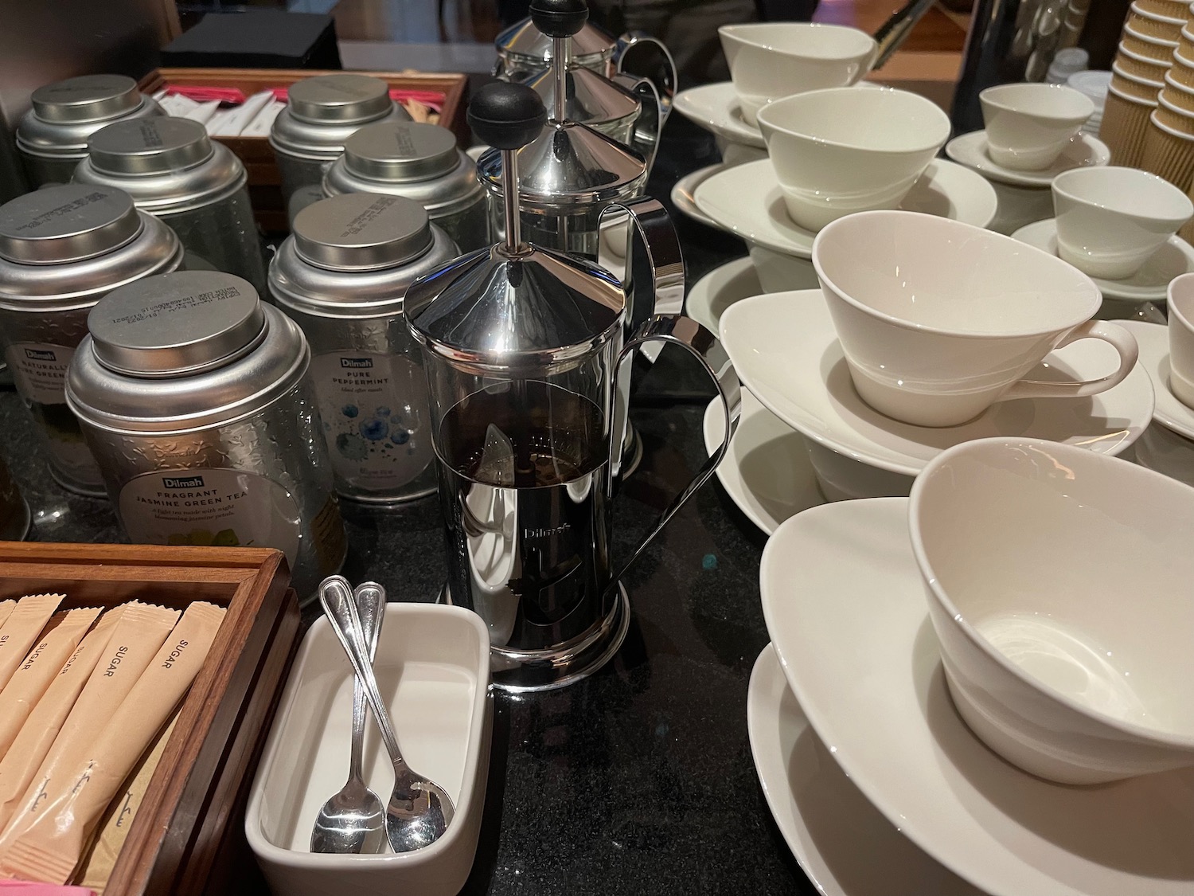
How distant is the wooden tray @ (286, 78) from the tea canister @ (207, 422)? Reply in plain English. The segment joining the tea canister @ (207, 422) and the wooden tray @ (286, 78) has a length of 422 mm.
For this image, determine the depth of the tea canister @ (207, 422). Reply in plain English. From the lens, the tea canister @ (207, 422) is about 352 mm away.
Checking: how far is the white saucer @ (850, 428) from my camera right now? Reply in plain English. Looking through the camera, the white saucer @ (850, 428) is about 389 mm away.
What is the true 3D distance from the white saucer @ (850, 428) to the surface at (961, 369)? Reply in plain English. The distance separating the white saucer @ (850, 428) and the surface at (961, 369) is roughly 45 mm.
What's the as-the-crow-flies distance from the stainless steel french press @ (544, 422) to the surface at (1149, 599)? Reply in plain English. The estimated distance from the surface at (1149, 599) to the stainless steel french press @ (544, 422) is 196 mm.
